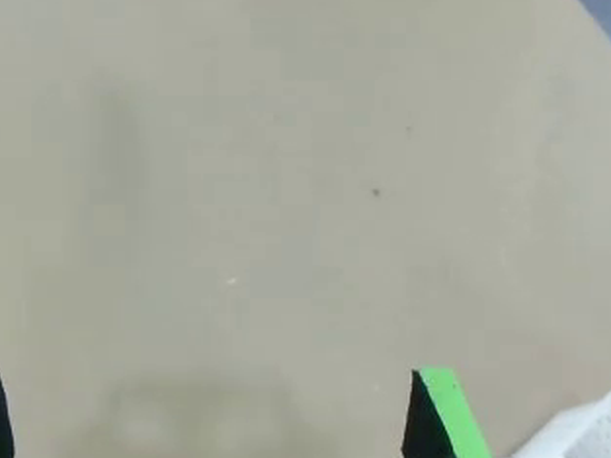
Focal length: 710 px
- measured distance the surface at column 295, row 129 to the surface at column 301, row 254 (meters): 0.085
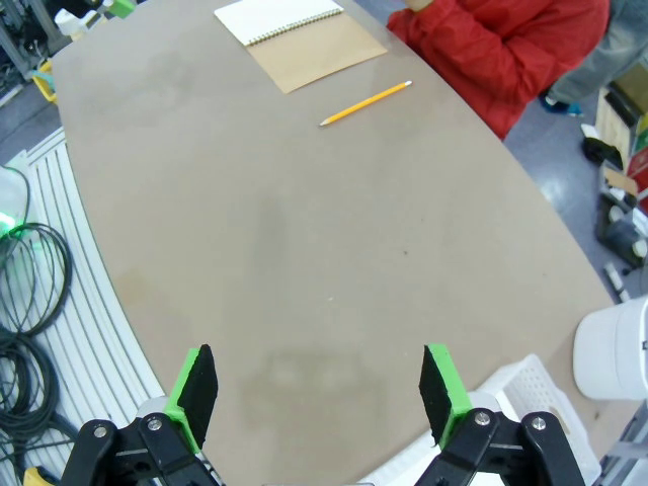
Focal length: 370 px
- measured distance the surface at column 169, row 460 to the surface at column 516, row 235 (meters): 0.517
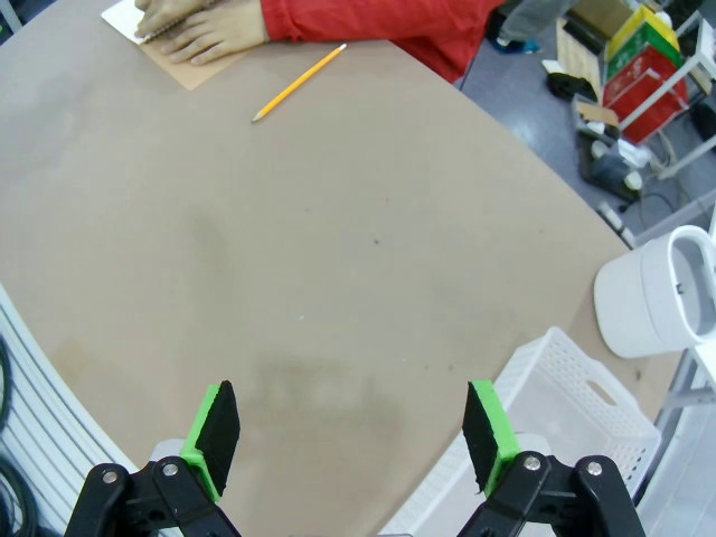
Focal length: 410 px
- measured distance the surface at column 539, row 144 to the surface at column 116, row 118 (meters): 1.696
